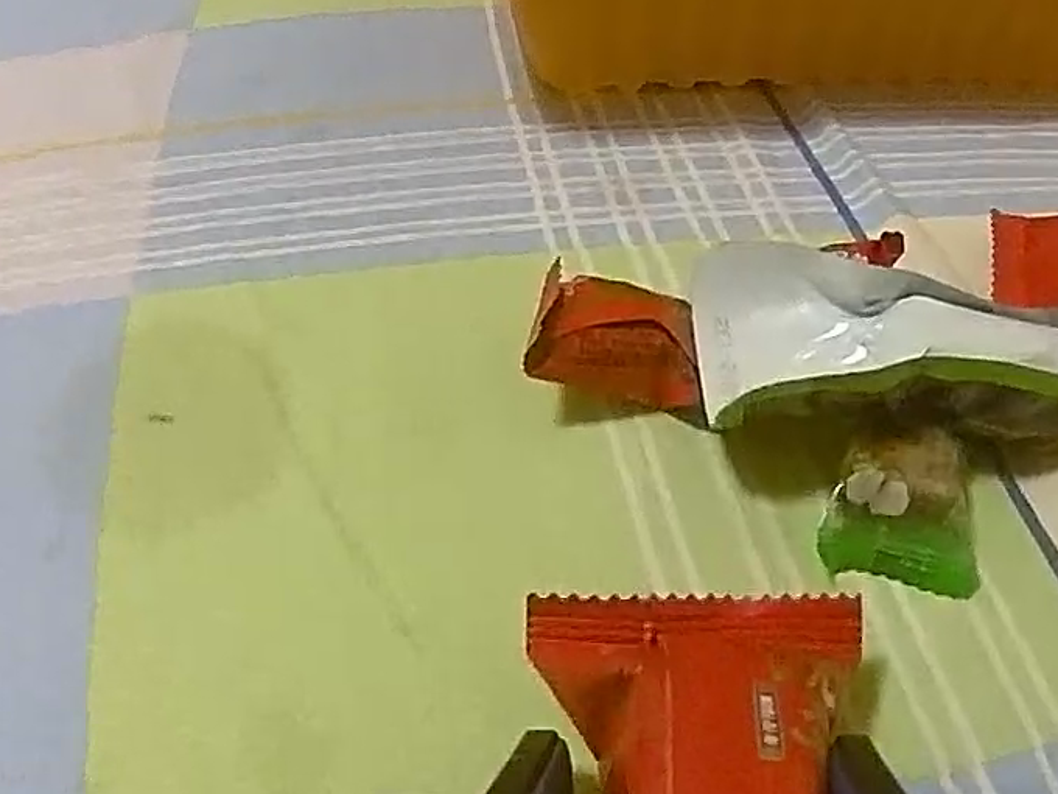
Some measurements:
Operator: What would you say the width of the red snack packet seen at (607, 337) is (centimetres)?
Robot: Roughly 2.2cm
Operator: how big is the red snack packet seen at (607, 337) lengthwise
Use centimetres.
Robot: Roughly 3.2cm
